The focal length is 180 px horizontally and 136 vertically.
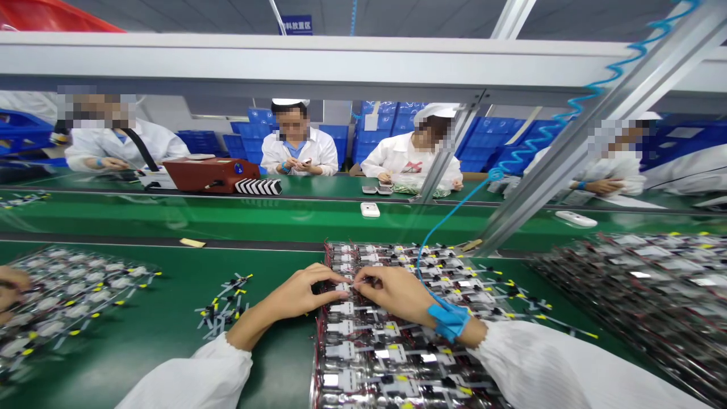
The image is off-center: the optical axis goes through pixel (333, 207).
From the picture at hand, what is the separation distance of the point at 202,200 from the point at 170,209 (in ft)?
0.910

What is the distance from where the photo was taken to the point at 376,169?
1.087 metres

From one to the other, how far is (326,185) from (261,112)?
10.445 ft

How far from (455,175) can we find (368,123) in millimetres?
2277

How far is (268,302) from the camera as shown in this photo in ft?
0.845

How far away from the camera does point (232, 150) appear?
3497 mm

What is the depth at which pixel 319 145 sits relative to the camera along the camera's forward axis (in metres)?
1.112

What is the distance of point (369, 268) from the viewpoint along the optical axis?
0.280 meters

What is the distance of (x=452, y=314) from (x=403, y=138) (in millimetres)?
1077

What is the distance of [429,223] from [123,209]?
6.632 ft

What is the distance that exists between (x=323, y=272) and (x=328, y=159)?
3.402 ft

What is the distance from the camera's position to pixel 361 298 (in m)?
0.295

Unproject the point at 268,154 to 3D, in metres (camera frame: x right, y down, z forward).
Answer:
(-0.431, -0.465, 1.184)

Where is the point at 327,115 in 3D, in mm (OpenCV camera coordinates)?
(-143, -3150, 4612)

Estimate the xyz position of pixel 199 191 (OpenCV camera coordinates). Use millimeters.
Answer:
(-587, -92, 782)

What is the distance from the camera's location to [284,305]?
0.832 ft

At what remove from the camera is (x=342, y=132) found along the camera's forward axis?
10.820 ft

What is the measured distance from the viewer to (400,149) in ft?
3.315
